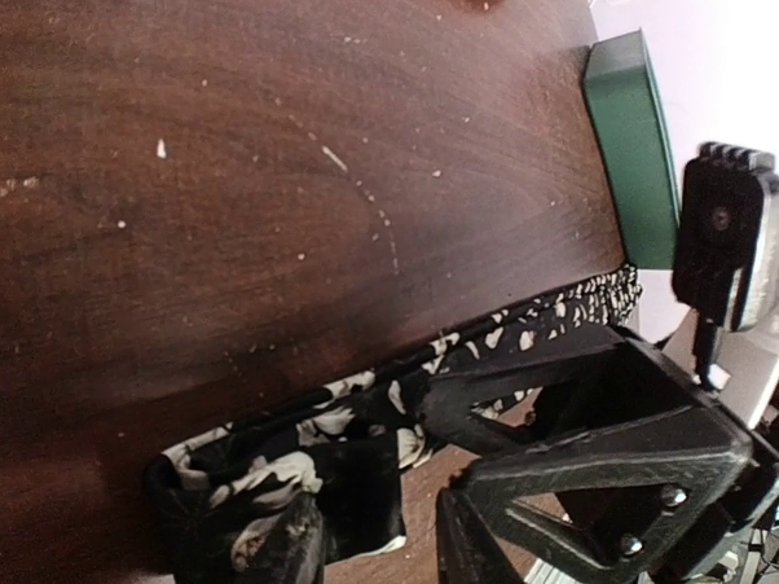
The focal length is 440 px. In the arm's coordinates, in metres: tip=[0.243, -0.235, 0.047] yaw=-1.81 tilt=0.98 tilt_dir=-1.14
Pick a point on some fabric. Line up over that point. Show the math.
Fabric: at (340, 444)
Spot straight below the gripper: (334, 492)
Error right in the picture ~ 0.004 m
Error up in the picture ~ 0.012 m
Picture right, in the arm's axes = (cos(yaw), sin(yaw)) = (cos(-1.81), sin(-1.81)) = (-0.237, -0.972)
Picture up, in the arm's axes = (-sin(yaw), cos(yaw)) = (0.972, -0.237)
Move = error right * picture right + error up * picture up = 0.004 * (-0.237, -0.972) + 0.012 * (0.972, -0.237) = (0.011, -0.007) m
Target = tip + move = (0.243, -0.235) + (0.011, -0.007) = (0.254, -0.242) m
Length of the move = sqrt(0.011**2 + (-0.007)**2) = 0.013 m
Lined up before moving (within 0.02 m)? 0.013 < 0.02, so yes
